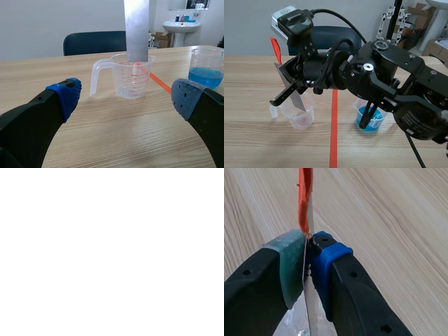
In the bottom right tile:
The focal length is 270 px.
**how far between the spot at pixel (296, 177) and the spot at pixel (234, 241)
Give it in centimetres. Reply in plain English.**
Around 14.0 centimeters.

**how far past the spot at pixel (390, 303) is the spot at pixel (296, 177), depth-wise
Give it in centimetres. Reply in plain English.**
Looks like 9.3 centimeters.

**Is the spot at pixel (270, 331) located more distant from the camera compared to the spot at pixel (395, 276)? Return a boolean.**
False

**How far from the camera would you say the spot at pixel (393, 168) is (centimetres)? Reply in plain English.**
44.3 centimeters, roughly.

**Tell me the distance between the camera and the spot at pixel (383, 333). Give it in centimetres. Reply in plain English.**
About 6.5 centimeters from the camera.

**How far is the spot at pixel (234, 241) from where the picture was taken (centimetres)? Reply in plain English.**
Somewhere near 35.9 centimeters.

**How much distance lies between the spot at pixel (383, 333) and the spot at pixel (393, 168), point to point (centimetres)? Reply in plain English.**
~41.8 centimeters

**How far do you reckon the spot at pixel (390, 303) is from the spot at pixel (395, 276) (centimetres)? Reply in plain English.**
Roughly 3.7 centimeters in a straight line.

